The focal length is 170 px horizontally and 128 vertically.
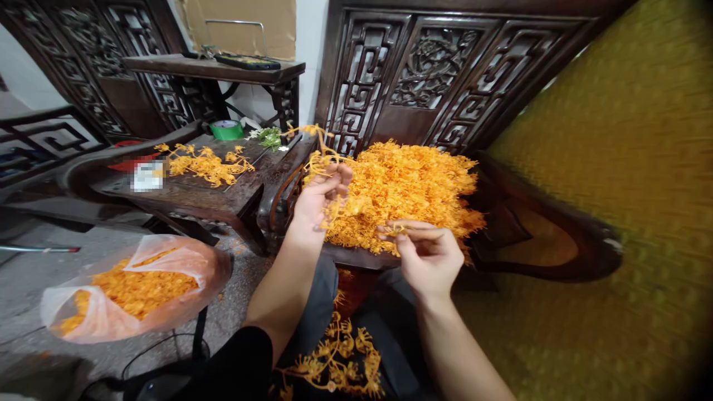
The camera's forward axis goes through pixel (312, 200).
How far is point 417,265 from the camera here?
8.46 inches

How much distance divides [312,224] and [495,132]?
28.02 inches

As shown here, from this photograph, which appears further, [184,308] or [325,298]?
[184,308]

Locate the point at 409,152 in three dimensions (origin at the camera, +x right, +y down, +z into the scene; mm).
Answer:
(261, -171, 468)

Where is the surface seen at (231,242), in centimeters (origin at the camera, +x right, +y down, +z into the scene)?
(-38.8, 26.7, 84.5)

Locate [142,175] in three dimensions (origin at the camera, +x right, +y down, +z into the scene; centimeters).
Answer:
(-39.1, -7.7, 40.3)

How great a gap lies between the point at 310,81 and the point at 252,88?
21.2 cm

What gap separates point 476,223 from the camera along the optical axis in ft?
1.62

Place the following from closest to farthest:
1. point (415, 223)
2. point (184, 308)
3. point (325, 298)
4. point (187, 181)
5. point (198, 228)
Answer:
point (415, 223) → point (325, 298) → point (187, 181) → point (184, 308) → point (198, 228)

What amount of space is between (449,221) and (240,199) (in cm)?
52.7

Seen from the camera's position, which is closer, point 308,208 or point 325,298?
point 308,208

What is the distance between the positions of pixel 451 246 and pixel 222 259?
0.71m

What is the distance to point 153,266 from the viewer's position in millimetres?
510

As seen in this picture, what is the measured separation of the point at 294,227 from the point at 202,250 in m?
0.48

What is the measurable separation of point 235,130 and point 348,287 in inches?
31.28

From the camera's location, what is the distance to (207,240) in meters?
0.74

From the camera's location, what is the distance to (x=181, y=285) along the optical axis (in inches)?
19.87

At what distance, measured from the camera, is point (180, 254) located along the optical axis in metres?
0.54

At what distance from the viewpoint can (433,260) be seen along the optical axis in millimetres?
219

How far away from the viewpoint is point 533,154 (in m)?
0.48

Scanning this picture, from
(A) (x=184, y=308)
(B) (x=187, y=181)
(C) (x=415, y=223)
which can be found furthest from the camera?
(A) (x=184, y=308)

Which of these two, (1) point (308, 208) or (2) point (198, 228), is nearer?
(1) point (308, 208)

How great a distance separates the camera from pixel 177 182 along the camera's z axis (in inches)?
17.22
